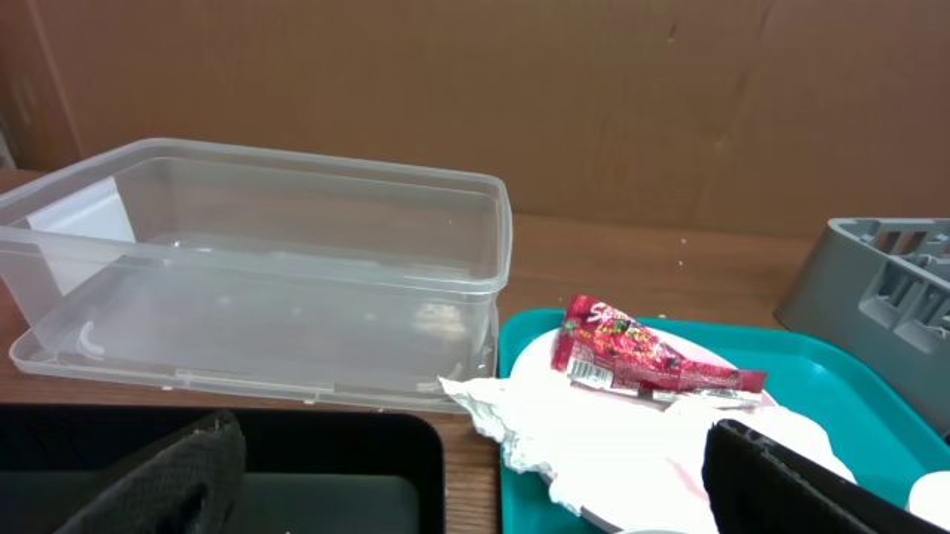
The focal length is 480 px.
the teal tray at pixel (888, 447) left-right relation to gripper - Right.
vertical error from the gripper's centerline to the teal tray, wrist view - Down 18.5 cm.
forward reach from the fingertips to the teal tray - 17.3 cm.
